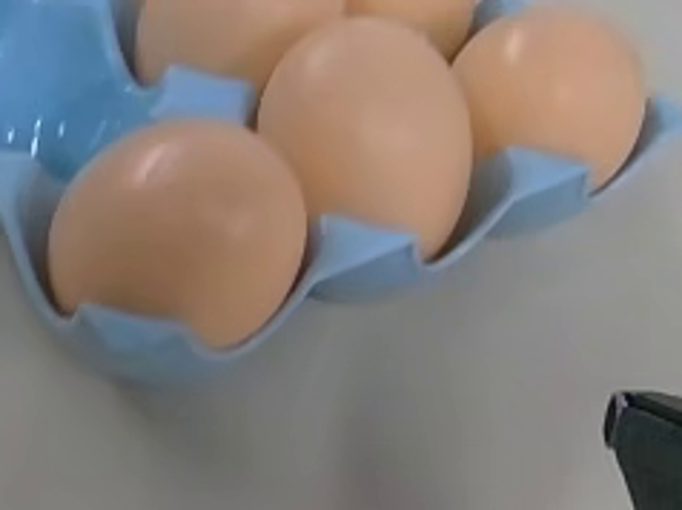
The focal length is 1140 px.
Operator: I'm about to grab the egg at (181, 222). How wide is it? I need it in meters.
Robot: approximately 0.039 meters
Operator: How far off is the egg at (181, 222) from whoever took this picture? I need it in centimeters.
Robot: approximately 16.9 centimeters
